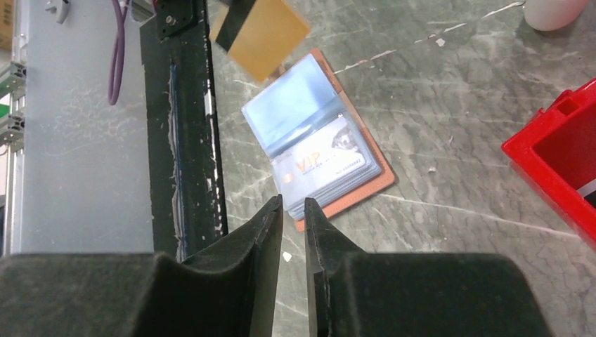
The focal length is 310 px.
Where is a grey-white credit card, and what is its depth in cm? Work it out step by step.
Pixel: (325, 157)
Edge pixels: (277, 185), (355, 139)
Apparent size = sqrt((355 - 277)^2 + (185 - 139)^2) = 91 px
Physical size: about 8.9 cm
Distance from the camera = focal length * physical size / apparent size = 310 * 8.9 / 91 = 30.3 cm
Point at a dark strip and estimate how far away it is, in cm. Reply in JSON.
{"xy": [237, 17], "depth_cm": 20.1}
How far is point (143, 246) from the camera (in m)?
0.405
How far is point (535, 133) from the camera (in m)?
0.159
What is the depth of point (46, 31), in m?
0.623
